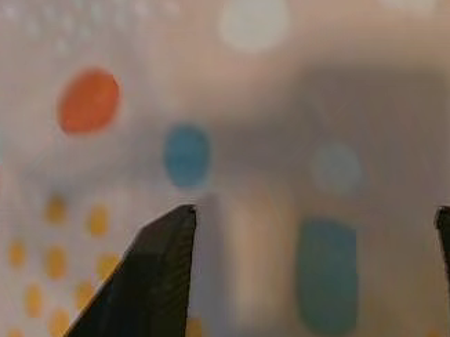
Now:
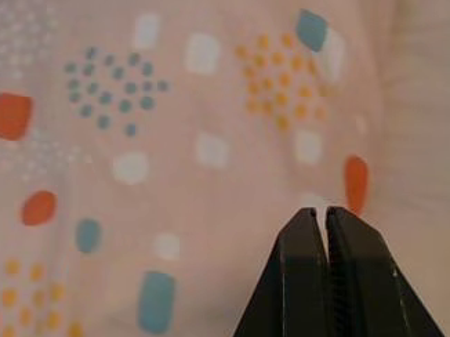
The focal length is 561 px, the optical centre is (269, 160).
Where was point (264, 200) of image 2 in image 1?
out of view
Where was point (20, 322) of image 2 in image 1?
[78, 308]
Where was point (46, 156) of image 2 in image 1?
[93, 4]
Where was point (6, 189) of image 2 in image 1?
[31, 68]
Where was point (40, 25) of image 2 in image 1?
out of view
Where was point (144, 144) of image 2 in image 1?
out of view
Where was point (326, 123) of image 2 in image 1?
out of view
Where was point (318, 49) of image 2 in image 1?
out of view
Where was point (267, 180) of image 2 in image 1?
out of view
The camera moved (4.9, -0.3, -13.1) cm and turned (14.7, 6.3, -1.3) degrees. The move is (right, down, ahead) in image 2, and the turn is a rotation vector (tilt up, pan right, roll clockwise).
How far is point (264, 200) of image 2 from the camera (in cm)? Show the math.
Same point in image 1: out of view, so can't triangulate
Depth by eye: about 28.4 cm
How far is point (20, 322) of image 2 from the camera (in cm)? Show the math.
Same point in image 1: (78, 308)
Lens distortion: small
Corrected for the turn = (78, 308) rotated by (-14.7, -6.3, 1.3) degrees = (-26, 483)
Shift in y = 483 - 322 = 161 px
Pixels from centre = 483 - 160 = 323 px
Depth = (focal length * move down - pixels from centre * move ahead) / shift = (561 * (-0.3) - 323 * (-13.1)) / 161 = (-168.3 - (-4231.3)) / 161 = 4063 / 161 = 25.2 cm
